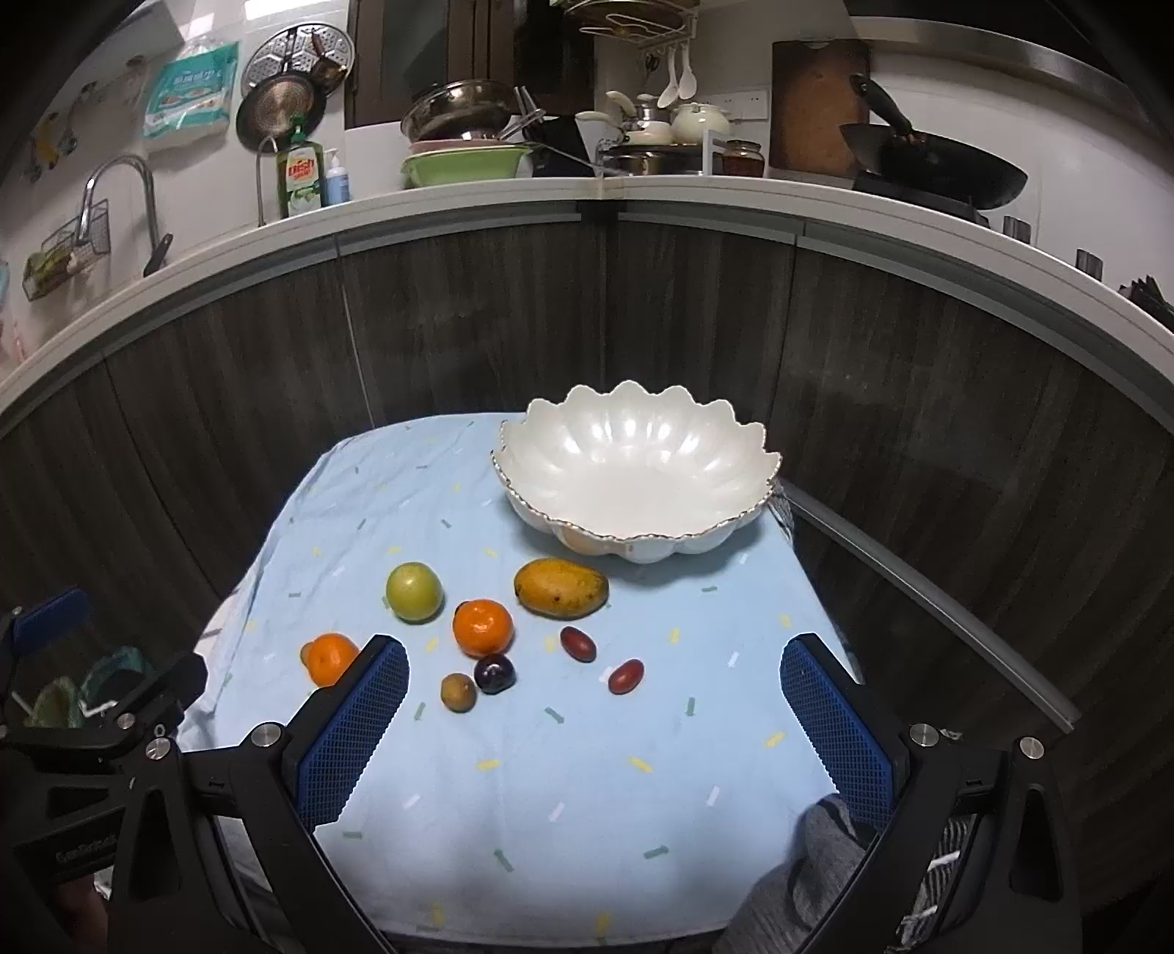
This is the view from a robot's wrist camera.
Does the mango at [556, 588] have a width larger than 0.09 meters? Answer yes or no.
No.
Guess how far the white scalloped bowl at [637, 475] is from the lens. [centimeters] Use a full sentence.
In this image, the depth of the white scalloped bowl at [637, 475] is roughly 51.2 centimeters.
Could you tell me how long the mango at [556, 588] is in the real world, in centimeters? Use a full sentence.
The overall length of the mango at [556, 588] works out to 7.6 centimeters.
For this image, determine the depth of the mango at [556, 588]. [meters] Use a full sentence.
The depth of the mango at [556, 588] is 0.347 meters.
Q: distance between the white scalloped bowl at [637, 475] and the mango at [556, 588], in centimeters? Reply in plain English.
Straight-line distance, the white scalloped bowl at [637, 475] to the mango at [556, 588]: 20.8 centimeters.
